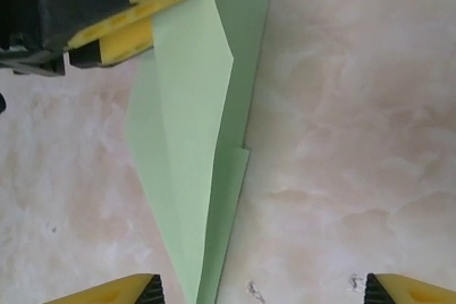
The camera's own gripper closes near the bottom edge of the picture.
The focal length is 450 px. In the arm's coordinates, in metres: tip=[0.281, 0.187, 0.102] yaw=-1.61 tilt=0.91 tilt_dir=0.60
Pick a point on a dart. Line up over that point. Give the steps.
Dart: at (196, 135)
Spot straight below the gripper: (415, 269)
Offset right in the picture ≈ -0.080 m
Offset up in the picture ≈ 0.055 m
Picture right, in the arm's axes = (cos(yaw), sin(yaw)) = (cos(-1.61), sin(-1.61)) = (-0.039, -0.999)
Picture up, in the arm's axes = (-sin(yaw), cos(yaw)) = (0.999, -0.039)
Move = offset right * picture right + offset up * picture up = -0.080 * (-0.039, -0.999) + 0.055 * (0.999, -0.039) = (0.058, 0.078) m
New position = tip + move = (0.281, 0.187) + (0.058, 0.078) = (0.339, 0.265) m
Distance to move = sqrt(0.058^2 + 0.078^2) = 0.097 m
Lined up already (within 0.02 m)? 0.097 >= 0.02, so no
